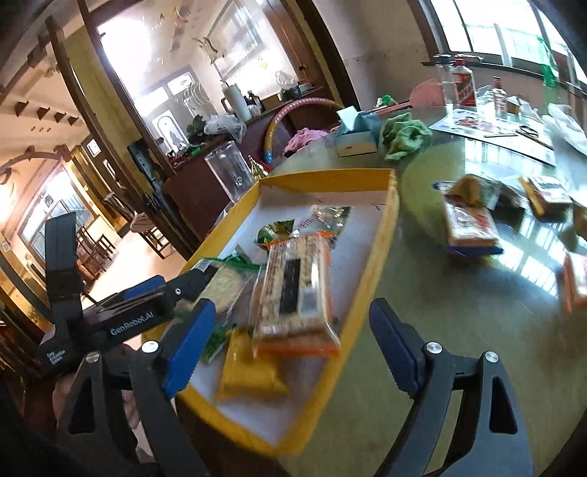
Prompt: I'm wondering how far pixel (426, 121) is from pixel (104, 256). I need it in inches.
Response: Looks like 190.1 inches.

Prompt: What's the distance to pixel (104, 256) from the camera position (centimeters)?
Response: Pixel (104, 256) sits about 320.3 centimeters away.

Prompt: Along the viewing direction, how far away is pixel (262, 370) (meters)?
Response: It's roughly 0.157 meters from the lens.

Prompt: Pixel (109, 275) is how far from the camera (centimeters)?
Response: I'd say 279.6 centimeters.

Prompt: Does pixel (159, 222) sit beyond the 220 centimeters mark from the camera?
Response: No.

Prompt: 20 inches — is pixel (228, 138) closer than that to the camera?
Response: No.

